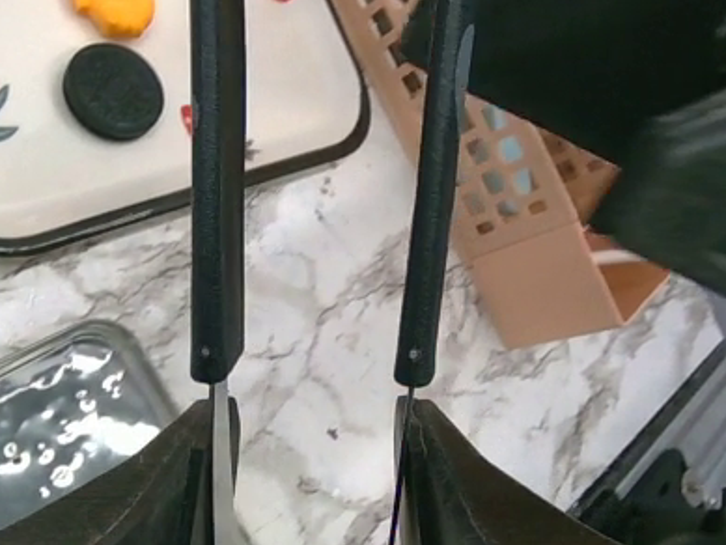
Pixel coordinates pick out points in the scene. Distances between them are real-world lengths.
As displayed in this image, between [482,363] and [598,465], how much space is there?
0.14 meters

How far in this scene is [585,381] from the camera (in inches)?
21.37

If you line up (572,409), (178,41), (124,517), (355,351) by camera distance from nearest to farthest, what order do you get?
(124,517) < (178,41) < (355,351) < (572,409)

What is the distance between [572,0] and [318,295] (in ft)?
0.92

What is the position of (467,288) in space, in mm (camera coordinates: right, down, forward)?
(69, 11, 484)

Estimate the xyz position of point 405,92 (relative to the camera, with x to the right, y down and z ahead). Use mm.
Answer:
(26, -111, 463)

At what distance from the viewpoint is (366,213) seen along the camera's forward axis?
0.44 m

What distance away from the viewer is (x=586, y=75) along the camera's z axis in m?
0.15

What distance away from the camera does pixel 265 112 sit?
41.0cm

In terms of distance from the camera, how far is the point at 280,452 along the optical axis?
14.37 inches

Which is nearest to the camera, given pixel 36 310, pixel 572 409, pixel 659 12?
pixel 659 12

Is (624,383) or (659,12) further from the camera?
(624,383)

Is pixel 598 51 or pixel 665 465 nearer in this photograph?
pixel 598 51

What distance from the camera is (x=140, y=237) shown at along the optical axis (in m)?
0.35

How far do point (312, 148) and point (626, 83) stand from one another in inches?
11.03

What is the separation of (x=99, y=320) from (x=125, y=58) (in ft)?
0.41

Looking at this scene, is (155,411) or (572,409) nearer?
(155,411)

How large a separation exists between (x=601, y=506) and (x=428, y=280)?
457 millimetres

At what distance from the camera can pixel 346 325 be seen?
413mm

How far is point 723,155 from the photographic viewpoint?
79 mm

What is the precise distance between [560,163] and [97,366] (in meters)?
0.34

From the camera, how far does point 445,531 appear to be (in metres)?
0.08

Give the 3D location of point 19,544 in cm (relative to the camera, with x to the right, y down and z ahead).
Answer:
(-3.6, 2.8, 7.3)
